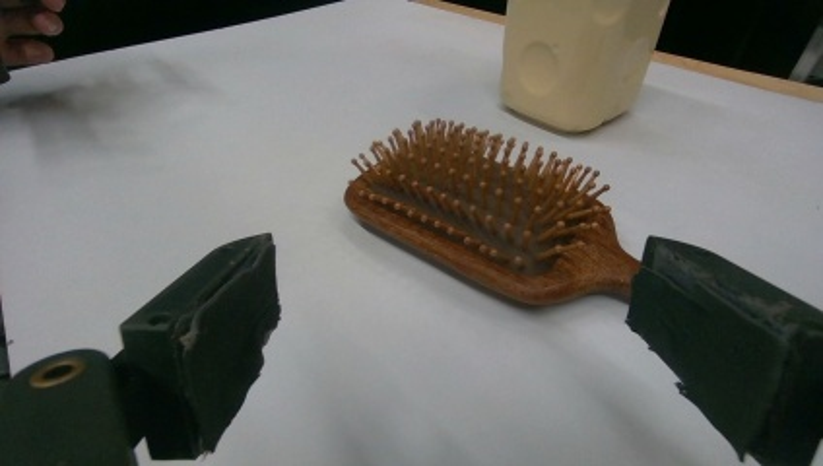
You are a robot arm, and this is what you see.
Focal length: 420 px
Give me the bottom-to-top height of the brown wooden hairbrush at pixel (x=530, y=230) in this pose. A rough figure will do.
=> I'd say 33 mm.
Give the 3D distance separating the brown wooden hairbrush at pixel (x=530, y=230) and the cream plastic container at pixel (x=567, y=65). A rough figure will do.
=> About 138 mm apart.
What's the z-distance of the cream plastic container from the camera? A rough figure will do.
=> Somewhere near 262 mm.
